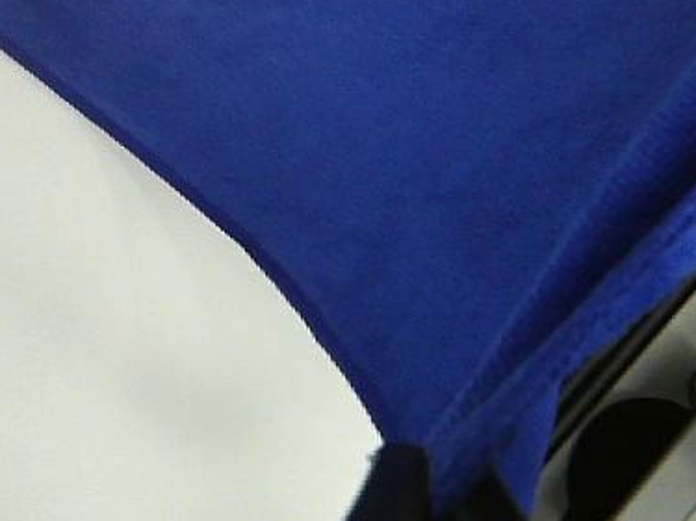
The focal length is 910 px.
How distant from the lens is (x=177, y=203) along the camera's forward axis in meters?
0.383

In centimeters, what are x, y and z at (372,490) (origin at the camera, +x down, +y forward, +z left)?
(2.6, 10.3, -0.3)

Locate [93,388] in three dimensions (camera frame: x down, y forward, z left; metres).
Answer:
(0.051, 0.372, 0.100)

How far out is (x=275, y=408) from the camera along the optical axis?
14.71 inches

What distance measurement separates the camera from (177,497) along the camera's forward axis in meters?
0.368

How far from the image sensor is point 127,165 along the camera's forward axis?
385 mm

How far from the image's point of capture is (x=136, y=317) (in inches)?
14.82

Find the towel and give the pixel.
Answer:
(446, 112)

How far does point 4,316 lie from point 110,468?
0.073 metres

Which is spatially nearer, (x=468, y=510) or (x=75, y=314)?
(x=468, y=510)

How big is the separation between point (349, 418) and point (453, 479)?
0.274 meters

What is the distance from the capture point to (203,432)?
14.62 inches

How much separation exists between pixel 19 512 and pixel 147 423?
0.057m

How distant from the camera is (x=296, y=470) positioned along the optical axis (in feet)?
1.217

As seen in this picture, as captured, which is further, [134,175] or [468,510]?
[134,175]

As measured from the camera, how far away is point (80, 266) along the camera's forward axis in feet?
1.242
